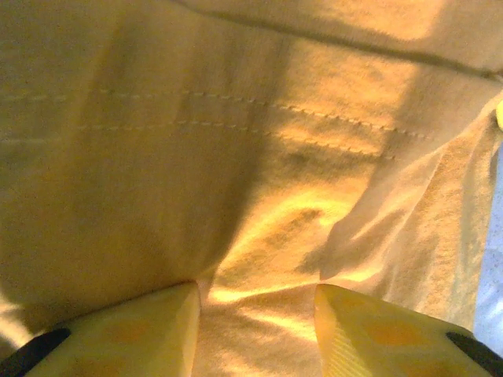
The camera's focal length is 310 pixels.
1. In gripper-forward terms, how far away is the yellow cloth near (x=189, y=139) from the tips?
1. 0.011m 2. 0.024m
1
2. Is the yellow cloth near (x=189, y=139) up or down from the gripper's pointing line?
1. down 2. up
2
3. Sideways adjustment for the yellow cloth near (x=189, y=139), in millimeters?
left 18mm
